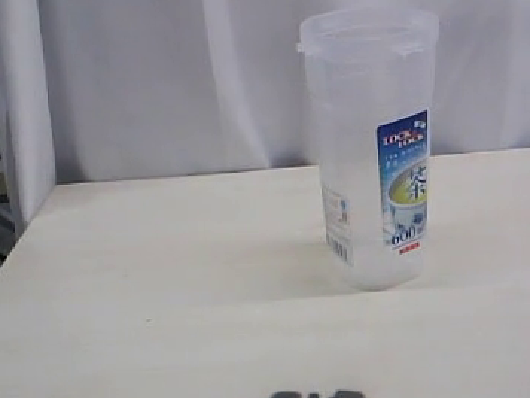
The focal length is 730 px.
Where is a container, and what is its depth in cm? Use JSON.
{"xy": [372, 143], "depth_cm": 43.6}
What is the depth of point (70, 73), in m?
0.635
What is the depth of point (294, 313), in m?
0.482
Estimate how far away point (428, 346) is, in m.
0.441
